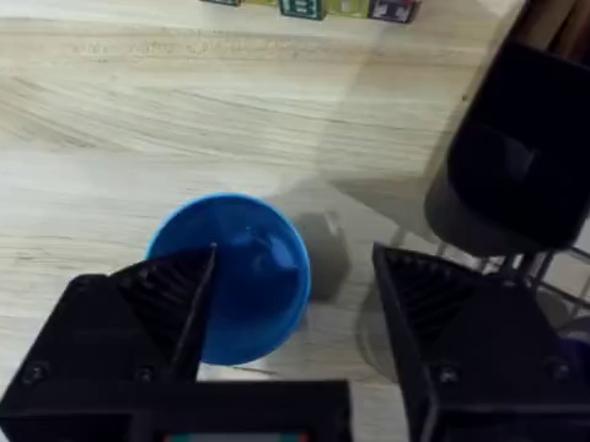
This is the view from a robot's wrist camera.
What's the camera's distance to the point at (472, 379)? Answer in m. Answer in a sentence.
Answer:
From the lens, the point at (472, 379) is about 0.115 meters away.
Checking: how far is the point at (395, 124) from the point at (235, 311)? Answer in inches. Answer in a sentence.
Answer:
The vector from the point at (395, 124) to the point at (235, 311) has a length of 6.5 inches.
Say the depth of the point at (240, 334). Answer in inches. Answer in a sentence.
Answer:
The z-distance from the camera to the point at (240, 334) is 8.7 inches.
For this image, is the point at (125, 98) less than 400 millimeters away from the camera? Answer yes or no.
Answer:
Yes
